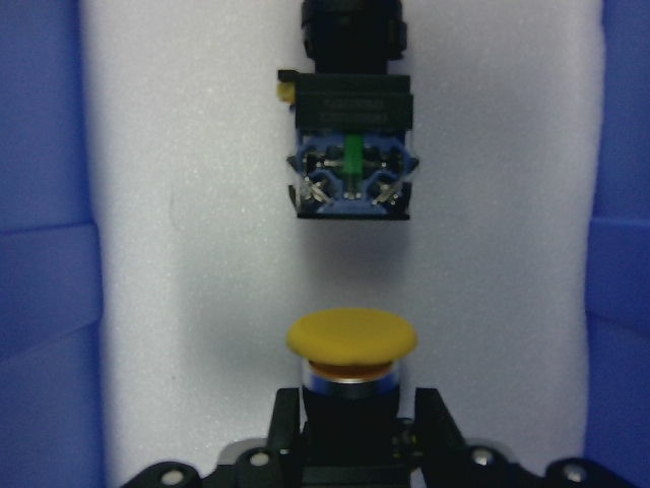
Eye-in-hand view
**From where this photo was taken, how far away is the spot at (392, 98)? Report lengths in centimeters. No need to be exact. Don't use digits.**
thirteen centimetres

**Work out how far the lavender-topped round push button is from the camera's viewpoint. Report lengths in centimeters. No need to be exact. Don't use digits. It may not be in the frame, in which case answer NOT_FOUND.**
NOT_FOUND

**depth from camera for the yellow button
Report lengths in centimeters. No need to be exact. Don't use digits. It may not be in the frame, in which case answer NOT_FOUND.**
thirteen centimetres

